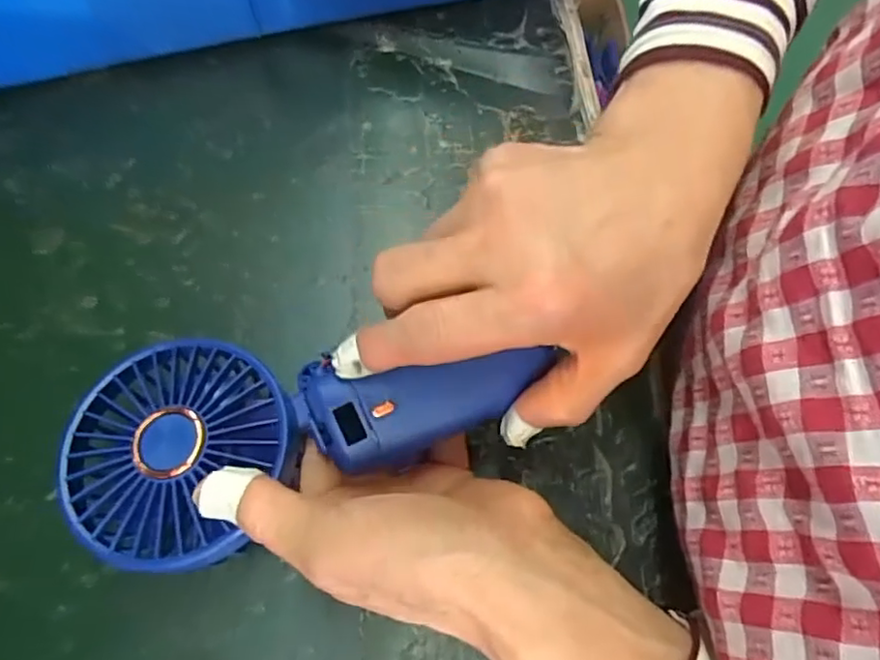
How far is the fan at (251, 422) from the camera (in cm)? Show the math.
Endpoints: (125, 569), (549, 349)
Real span ≈ 18.5 cm
Span in pixels = √((549 − 125)² + (569 − 349)²) = 478 px
Focal length ≈ 620 px
Distance = focal length × real span ÷ span in pixels = 620 × 18.5 ÷ 478 = 24.0 cm
